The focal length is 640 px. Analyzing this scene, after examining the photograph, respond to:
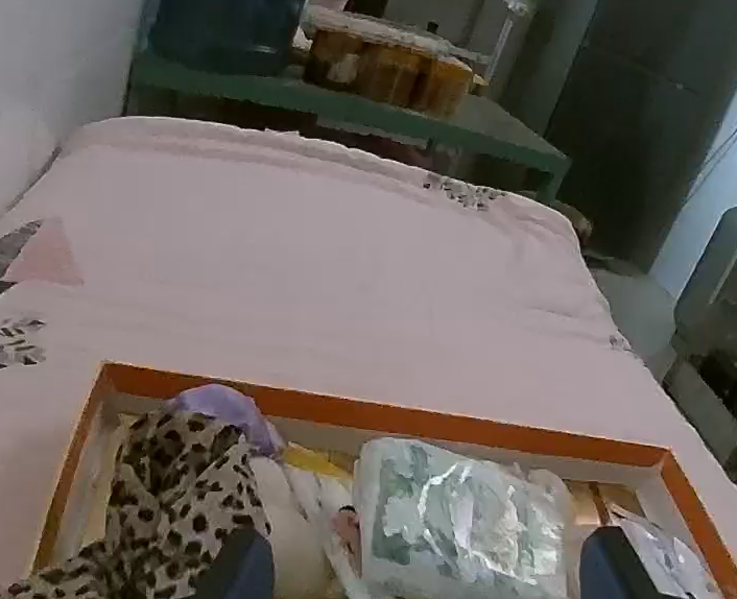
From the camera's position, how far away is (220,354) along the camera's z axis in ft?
1.14

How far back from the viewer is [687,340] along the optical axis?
1.59 metres

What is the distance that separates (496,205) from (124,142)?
39.6 cm

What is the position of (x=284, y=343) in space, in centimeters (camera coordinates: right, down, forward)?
(-4.9, 2.5, 37.3)

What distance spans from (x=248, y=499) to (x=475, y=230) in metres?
0.48

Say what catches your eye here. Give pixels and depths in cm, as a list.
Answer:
- floral tissue pack (466, 522): 19.8 cm
- pink bed (272, 250): 47.2 cm
- dark fridge (648, 52): 198.8 cm
- leopard-print scarf (147, 532): 17.1 cm
- orange-rimmed box (440, 425): 29.6 cm

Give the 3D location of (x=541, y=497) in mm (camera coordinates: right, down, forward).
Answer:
(63, 72, 220)

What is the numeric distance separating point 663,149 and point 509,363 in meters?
2.15

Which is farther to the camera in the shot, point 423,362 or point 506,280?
point 506,280

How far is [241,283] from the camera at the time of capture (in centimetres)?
42.1

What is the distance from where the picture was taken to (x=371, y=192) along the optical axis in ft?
2.03

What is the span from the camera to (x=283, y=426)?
284 mm

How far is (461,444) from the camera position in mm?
302

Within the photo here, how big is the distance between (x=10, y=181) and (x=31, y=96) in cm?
7.9

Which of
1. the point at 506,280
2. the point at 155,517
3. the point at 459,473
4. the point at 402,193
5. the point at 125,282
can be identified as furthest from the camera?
the point at 402,193

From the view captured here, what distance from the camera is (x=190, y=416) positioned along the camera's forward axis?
19.3cm

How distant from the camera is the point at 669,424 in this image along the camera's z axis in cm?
42.9

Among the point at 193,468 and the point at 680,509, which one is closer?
the point at 193,468
